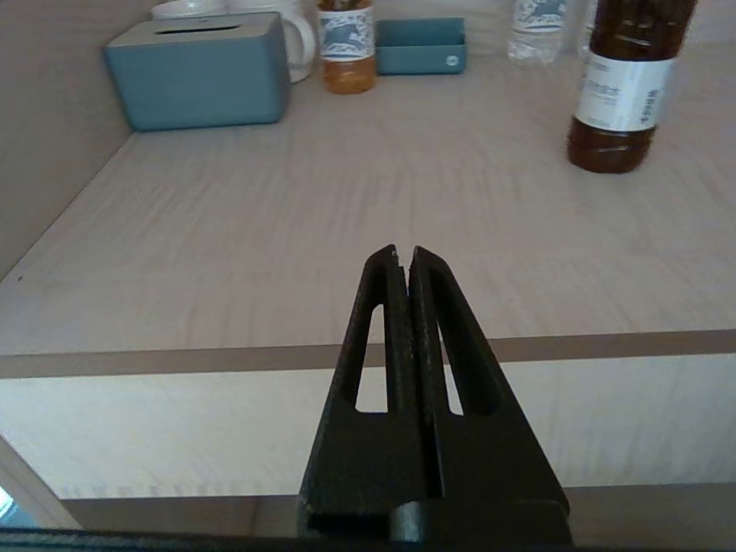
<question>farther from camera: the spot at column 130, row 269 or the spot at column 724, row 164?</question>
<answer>The spot at column 724, row 164</answer>
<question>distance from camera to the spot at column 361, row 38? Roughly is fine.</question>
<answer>527 mm</answer>
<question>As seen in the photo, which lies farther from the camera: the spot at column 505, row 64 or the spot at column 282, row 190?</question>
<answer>The spot at column 505, row 64</answer>
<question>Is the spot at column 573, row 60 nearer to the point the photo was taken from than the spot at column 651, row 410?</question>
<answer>No</answer>
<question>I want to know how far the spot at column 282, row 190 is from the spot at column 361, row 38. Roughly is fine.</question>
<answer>230 mm</answer>
